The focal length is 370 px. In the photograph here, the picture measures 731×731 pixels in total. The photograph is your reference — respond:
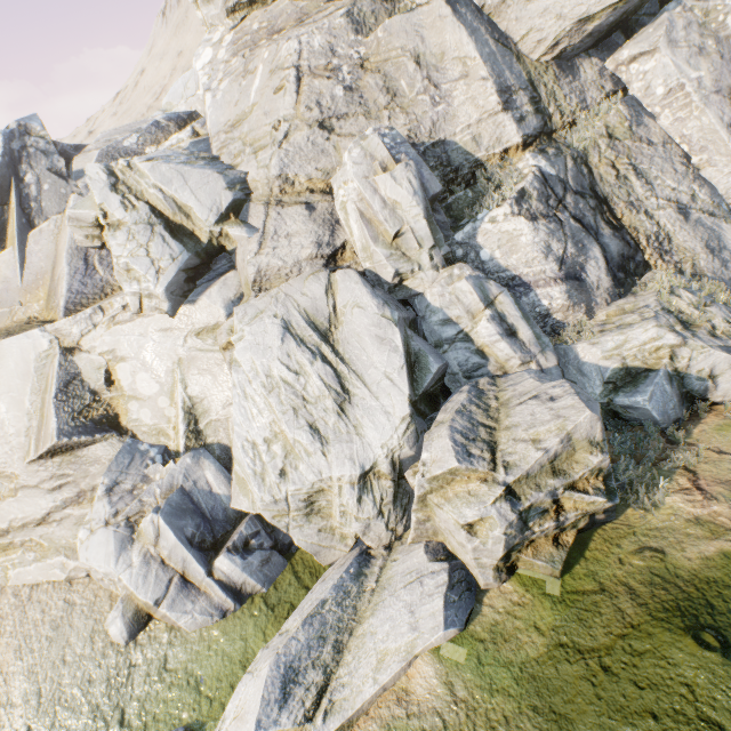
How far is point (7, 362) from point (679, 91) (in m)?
21.2

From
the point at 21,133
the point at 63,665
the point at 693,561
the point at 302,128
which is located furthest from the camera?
the point at 21,133

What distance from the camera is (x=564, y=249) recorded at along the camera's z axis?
9.29 metres

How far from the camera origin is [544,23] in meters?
10.6

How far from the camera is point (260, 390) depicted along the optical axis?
8.48 m

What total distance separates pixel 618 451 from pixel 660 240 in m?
6.53

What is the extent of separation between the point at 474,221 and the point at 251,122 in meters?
8.06

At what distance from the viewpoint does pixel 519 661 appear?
5387 mm

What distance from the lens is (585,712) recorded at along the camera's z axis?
468cm

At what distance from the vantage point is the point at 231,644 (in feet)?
24.6

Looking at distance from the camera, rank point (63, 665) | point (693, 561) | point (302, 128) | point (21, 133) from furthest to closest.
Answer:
point (21, 133) > point (302, 128) > point (63, 665) > point (693, 561)

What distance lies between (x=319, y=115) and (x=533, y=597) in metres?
13.3

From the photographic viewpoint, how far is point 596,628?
17.5 feet

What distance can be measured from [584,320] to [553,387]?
326cm

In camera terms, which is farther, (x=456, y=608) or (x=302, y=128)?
(x=302, y=128)

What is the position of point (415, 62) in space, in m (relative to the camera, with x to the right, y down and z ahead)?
(1.49, -9.10, 10.97)

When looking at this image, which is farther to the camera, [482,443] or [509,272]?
[509,272]

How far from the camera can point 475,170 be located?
10422 mm

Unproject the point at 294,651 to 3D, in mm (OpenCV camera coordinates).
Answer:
(-1250, 5012, 6402)

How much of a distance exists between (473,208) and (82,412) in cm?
1238

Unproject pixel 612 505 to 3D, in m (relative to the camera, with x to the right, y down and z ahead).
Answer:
(4.22, 2.39, 6.23)

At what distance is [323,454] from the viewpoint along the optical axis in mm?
7547

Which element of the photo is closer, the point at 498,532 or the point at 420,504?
the point at 498,532
